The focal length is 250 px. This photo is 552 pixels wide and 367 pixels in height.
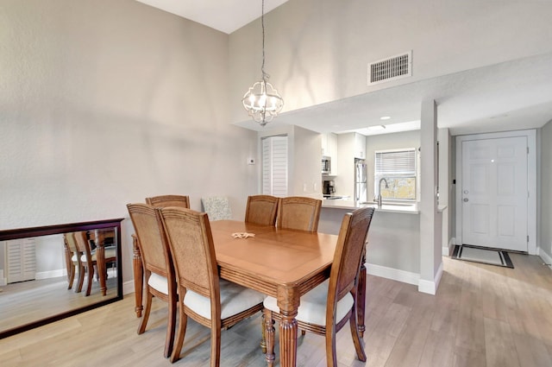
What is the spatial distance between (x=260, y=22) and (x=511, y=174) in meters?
4.90

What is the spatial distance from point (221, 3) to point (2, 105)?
2533 mm

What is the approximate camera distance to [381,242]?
3.30 metres

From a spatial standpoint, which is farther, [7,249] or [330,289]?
[7,249]

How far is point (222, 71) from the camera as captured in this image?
3840 millimetres

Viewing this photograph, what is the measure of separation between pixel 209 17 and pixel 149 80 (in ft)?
4.17

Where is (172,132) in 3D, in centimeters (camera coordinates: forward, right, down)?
(326, -135, -67)

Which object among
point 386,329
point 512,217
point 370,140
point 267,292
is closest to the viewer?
point 267,292

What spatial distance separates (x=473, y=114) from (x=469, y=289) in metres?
2.26

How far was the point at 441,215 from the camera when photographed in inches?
130

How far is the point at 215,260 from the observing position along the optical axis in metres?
1.42

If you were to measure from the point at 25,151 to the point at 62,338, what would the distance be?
1.67 m

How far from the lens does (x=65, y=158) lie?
97.3 inches

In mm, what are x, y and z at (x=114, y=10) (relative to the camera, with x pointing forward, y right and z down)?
(2793, -1818, -1940)

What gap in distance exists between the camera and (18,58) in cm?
225

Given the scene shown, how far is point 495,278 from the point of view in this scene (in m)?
3.17

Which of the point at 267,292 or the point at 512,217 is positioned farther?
the point at 512,217

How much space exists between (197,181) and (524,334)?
12.2 feet

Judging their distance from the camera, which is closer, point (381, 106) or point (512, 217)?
point (381, 106)

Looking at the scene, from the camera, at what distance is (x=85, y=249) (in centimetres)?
257

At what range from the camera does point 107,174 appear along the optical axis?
8.96 feet

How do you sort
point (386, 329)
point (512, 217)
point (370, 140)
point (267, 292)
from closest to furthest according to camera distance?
point (267, 292)
point (386, 329)
point (512, 217)
point (370, 140)

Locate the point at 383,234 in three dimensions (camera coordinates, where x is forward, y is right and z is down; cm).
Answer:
(329, 142, 67)
